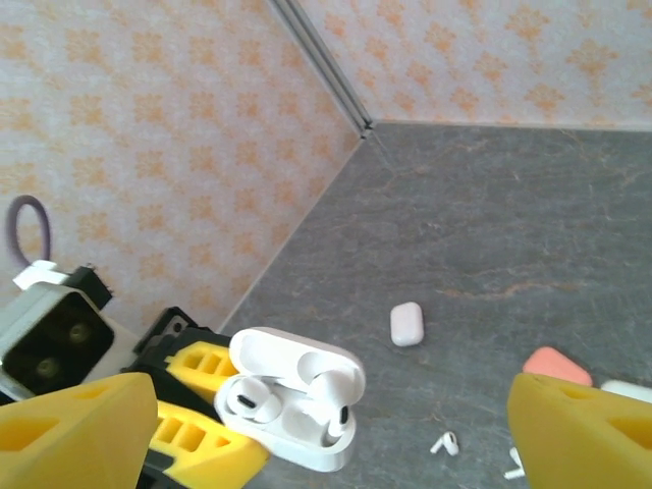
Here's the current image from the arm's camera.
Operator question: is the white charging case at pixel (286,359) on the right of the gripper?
Nope.
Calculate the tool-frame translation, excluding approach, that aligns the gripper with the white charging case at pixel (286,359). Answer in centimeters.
1.8 cm to the left and 4.4 cm down.
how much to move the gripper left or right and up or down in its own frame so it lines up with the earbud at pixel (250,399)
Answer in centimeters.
3.2 cm to the left and 5.2 cm down.
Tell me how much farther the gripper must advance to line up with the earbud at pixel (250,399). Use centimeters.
4.4 cm.
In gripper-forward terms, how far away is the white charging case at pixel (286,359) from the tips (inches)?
2.3 in.
